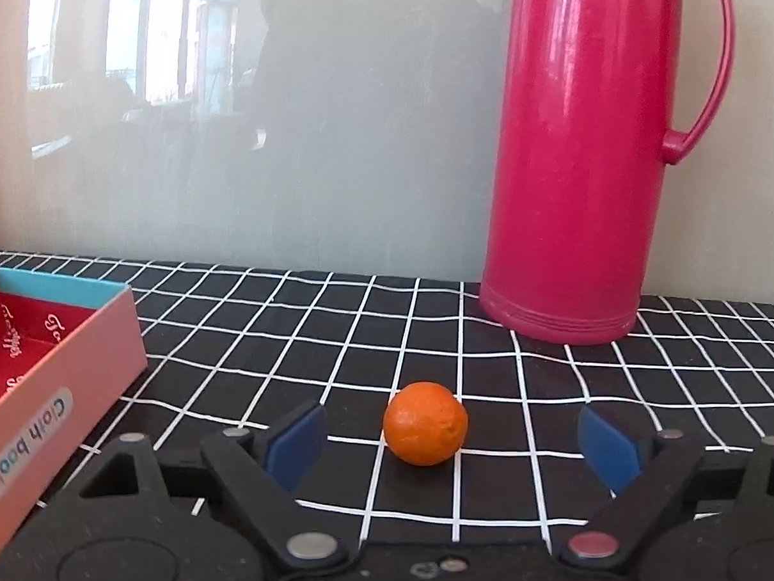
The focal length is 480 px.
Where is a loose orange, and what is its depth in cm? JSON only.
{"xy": [426, 423], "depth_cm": 20.5}
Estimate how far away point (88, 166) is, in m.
0.41
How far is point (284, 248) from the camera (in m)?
0.45
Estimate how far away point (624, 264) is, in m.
0.33
